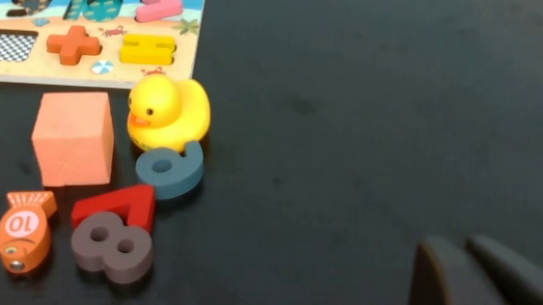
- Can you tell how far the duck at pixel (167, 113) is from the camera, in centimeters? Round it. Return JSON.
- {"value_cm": 28}
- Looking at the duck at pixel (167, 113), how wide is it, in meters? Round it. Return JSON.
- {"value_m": 0.04}
